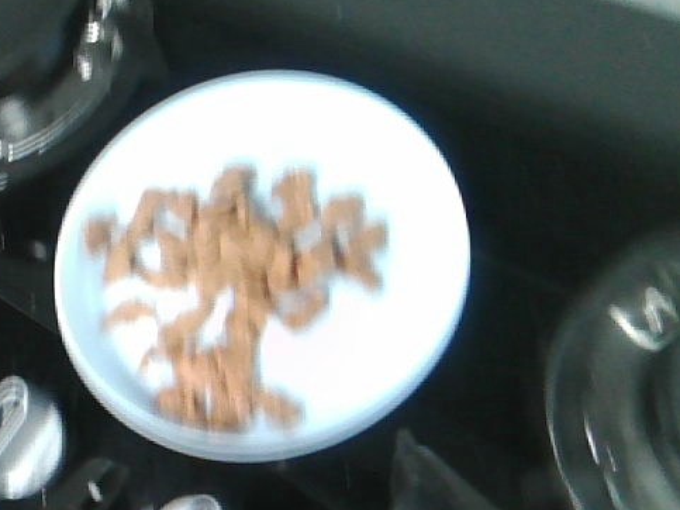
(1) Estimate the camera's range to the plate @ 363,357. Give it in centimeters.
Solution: 29.8 cm
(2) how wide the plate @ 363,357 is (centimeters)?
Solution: 18.7 cm
